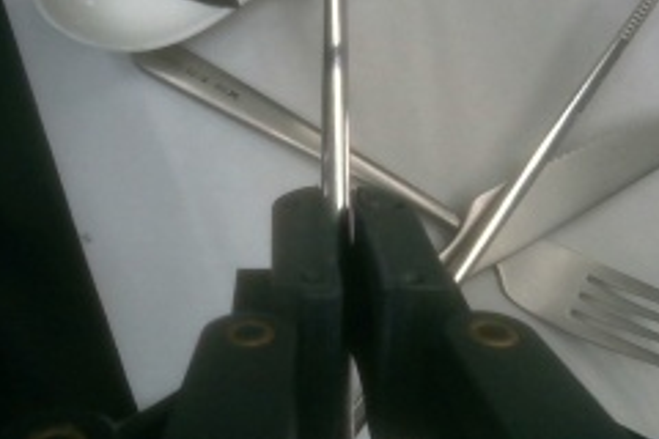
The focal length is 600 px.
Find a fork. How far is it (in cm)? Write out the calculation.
Pixel: (583, 297)
Edge pixels: (601, 347), (631, 279)
Size in the image = sqrt((631 - 601)^2 + (347 - 279)^2) = 74 px
Physical size: about 2.3 cm
Distance from the camera = focal length * physical size / size in the image = 600 * 2.3 / 74 = 18.6 cm
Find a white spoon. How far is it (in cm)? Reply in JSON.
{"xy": [113, 12], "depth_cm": 17.5}
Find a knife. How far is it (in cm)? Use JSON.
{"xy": [586, 174], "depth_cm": 18.6}
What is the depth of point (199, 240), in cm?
18.1
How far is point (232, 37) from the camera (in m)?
0.193
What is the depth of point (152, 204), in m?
0.183
